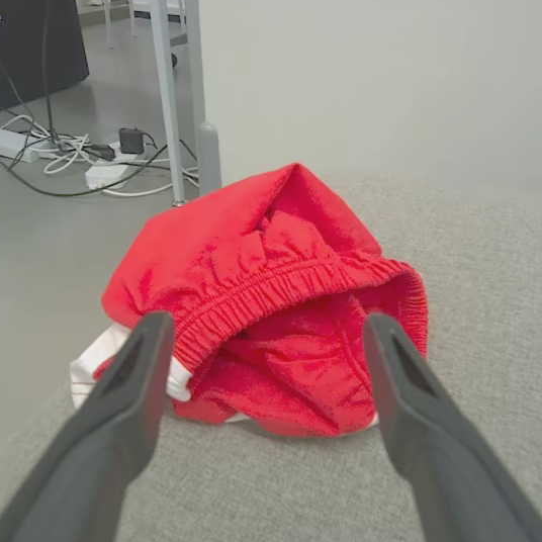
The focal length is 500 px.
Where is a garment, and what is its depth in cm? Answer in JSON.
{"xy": [258, 262], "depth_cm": 21.7}
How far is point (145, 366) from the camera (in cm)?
8.6
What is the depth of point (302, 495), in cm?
19.3
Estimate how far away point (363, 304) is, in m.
0.241
